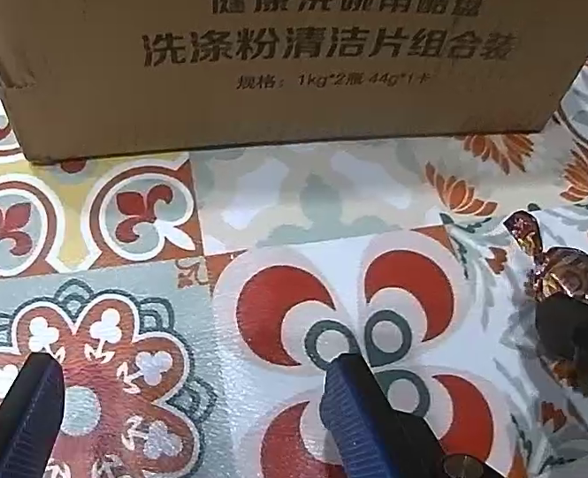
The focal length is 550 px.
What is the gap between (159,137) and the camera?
0.19 metres

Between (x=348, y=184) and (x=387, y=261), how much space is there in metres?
0.04

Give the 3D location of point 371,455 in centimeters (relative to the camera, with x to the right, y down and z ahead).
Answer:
(1.6, 4.0, 9.5)

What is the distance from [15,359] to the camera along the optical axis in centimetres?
15.4

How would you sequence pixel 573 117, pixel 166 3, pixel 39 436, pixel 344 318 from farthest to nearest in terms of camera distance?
pixel 573 117, pixel 344 318, pixel 166 3, pixel 39 436

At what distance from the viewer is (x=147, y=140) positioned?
192mm

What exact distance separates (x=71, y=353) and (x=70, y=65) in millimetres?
92

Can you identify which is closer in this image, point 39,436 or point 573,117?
point 39,436

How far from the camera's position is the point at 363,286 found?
18.4cm

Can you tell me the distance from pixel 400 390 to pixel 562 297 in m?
0.06

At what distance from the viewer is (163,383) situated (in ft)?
0.52

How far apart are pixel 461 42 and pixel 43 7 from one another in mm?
138

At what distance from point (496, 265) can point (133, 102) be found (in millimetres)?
144

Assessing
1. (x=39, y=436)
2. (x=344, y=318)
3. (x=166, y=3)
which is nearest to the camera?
(x=39, y=436)

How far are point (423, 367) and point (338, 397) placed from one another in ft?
0.20

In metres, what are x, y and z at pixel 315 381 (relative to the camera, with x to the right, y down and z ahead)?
(0.007, 0.044, 0.164)

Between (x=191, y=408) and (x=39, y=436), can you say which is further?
(x=191, y=408)

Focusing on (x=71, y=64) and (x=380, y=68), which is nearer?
(x=71, y=64)

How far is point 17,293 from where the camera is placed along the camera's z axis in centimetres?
16.5

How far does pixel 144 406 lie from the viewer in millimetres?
152

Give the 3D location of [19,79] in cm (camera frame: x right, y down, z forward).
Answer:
(-8.7, -5.2, 15.3)

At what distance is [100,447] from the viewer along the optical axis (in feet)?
0.47

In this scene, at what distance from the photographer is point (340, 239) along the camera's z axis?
0.632 feet
